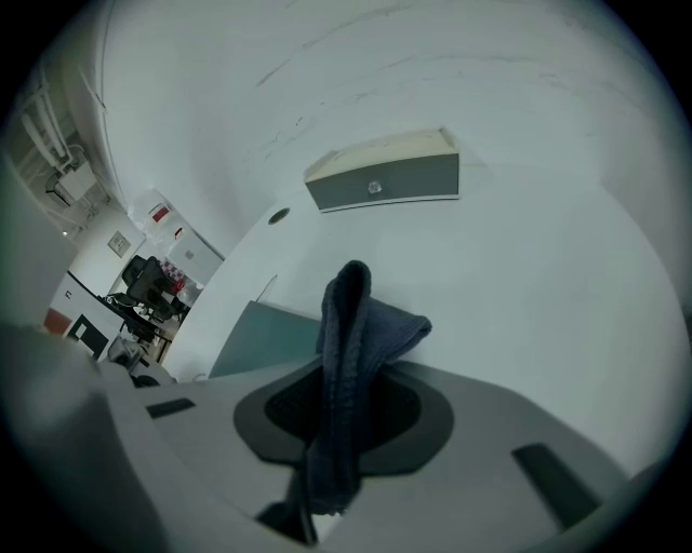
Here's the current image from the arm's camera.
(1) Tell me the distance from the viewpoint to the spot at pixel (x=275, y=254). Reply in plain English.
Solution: I'd estimate 27 cm.
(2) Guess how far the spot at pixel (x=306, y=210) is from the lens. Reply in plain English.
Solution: It's 33 cm away.
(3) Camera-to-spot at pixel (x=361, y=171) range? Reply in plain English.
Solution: Estimated at 20 cm.
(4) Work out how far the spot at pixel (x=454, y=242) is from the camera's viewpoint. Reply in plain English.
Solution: Looks like 15 cm.
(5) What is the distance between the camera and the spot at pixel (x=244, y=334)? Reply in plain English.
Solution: I'd estimate 16 cm.
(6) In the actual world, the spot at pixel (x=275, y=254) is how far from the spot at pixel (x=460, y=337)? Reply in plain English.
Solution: Roughly 28 cm in a straight line.
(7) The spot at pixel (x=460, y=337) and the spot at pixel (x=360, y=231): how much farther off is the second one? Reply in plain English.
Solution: By about 12 cm.
